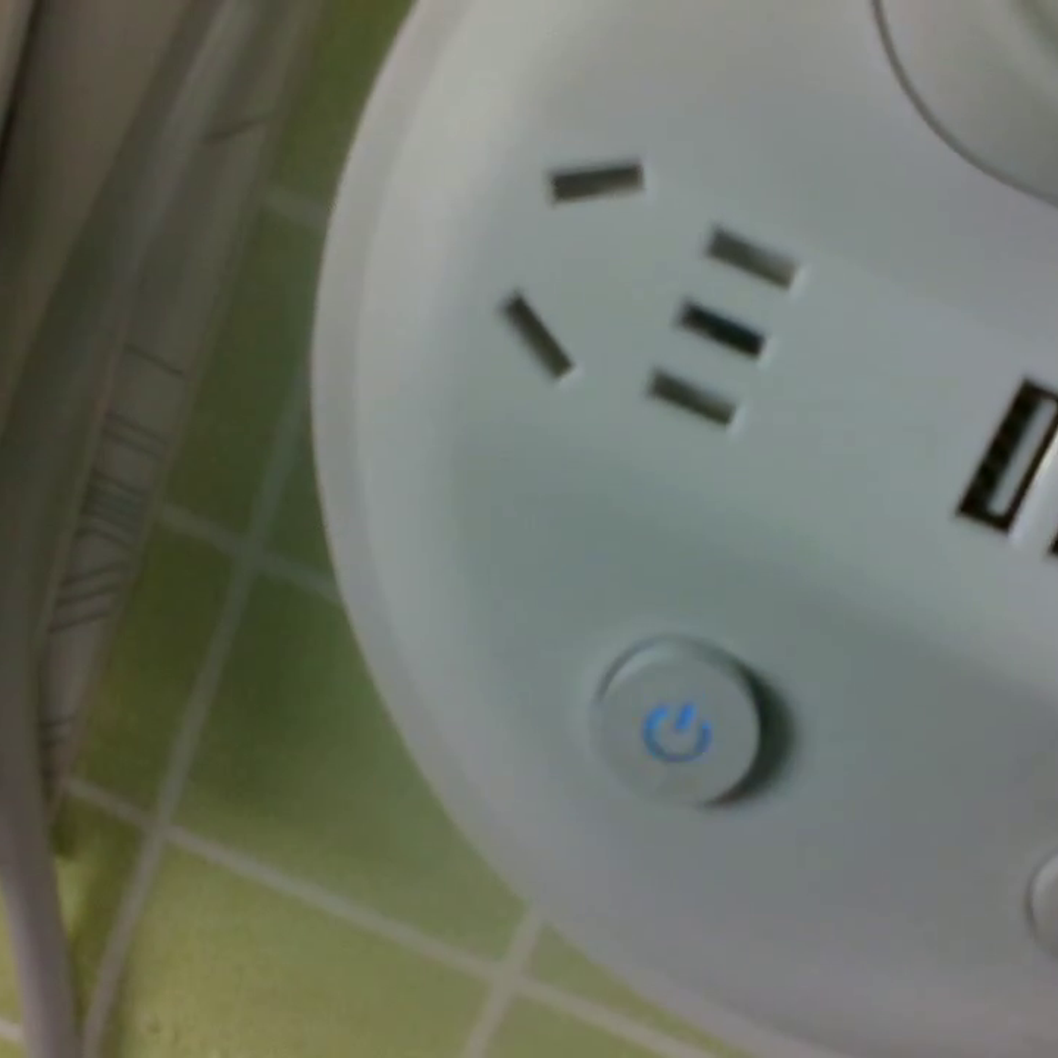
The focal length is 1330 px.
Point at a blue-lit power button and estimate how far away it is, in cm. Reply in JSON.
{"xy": [675, 710], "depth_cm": 11.9}
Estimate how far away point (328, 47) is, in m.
0.138
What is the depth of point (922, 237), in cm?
10.7
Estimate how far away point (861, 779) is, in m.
0.122
